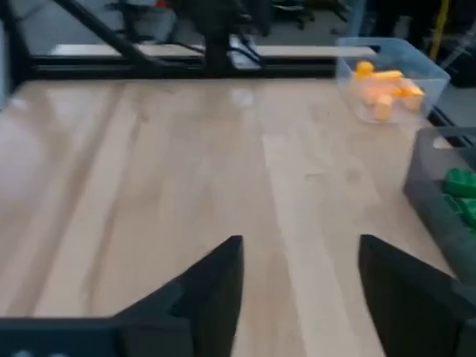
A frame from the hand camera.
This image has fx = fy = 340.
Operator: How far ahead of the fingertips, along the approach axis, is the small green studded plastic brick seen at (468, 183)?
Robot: ~30.1 cm
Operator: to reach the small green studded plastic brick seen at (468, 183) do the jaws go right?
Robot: yes
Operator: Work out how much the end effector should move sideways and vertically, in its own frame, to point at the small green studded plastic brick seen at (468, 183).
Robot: 24.0 cm right, 8.3 cm down
